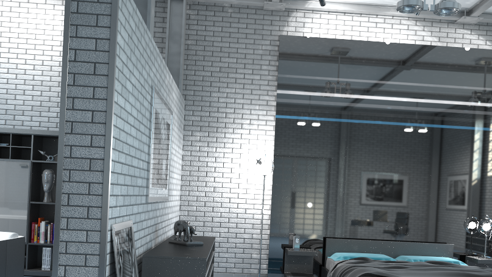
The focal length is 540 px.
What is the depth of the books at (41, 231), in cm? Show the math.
Opposite edges: (41, 217), (40, 243)
Actual size ≈ 34.3 cm
Apparent size = sqrt((41 - 40)^2 + (243 - 217)^2) = 26 px
Depth = focal length * actual size / apparent size = 540 * 34.3 / 26 = 712.4 cm
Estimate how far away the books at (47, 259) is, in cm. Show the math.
Opposite edges: (47, 247), (46, 271)
Actual size ≈ 31.3 cm
Apparent size = sqrt((47 - 46)^2 + (271 - 247)^2) = 24 px
Depth = focal length * actual size / apparent size = 540 * 31.3 / 24 = 704.2 cm
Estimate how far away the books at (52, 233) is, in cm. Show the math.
Opposite edges: (52, 222), (51, 243)
Actual size ≈ 27.6 cm
Apparent size = sqrt((52 - 51)^2 + (243 - 222)^2) = 21 px
Depth = focal length * actual size / apparent size = 540 * 27.6 / 21 = 709.7 cm
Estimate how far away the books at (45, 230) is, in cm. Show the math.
Opposite edges: (44, 220), (44, 243)
Actual size ≈ 30.1 cm
Apparent size = 243 - 220 = 23 px
Depth = focal length * actual size / apparent size = 540 * 30.1 / 23 = 706.7 cm
